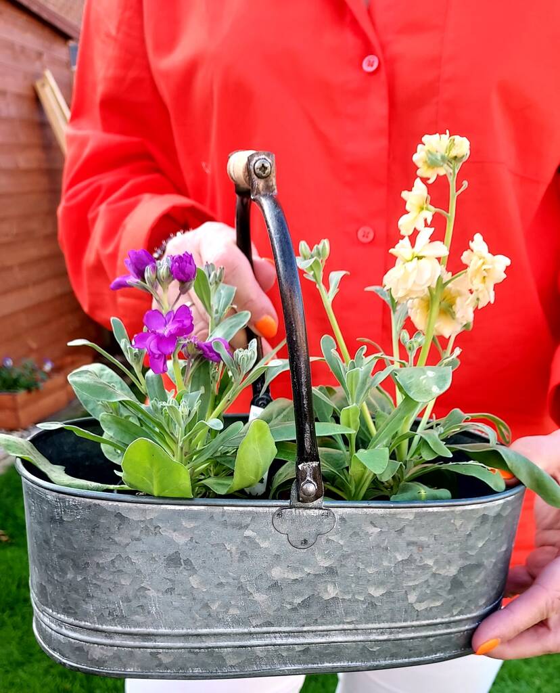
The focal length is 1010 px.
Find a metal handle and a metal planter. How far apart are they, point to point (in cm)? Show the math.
Metal handle: pixel (289, 284), depth ≈ 57.7 cm
Metal planter: pixel (259, 551), depth ≈ 60.8 cm
Gap across the image ≈ 16.0 cm
Depth gap = 60.8 - 57.7 = 3.1 cm
Straight-line distance = sqrt(gap across the image^2 + depth gap^2) = sqrt(16.0^2 + 3.1^2) = 16.3 cm
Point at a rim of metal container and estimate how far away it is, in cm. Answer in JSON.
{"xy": [255, 503], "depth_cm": 59.4}
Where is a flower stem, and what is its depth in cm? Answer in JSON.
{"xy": [440, 282], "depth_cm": 67.1}
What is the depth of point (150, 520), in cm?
59.7
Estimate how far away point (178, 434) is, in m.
0.63
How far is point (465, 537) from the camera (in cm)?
63.5
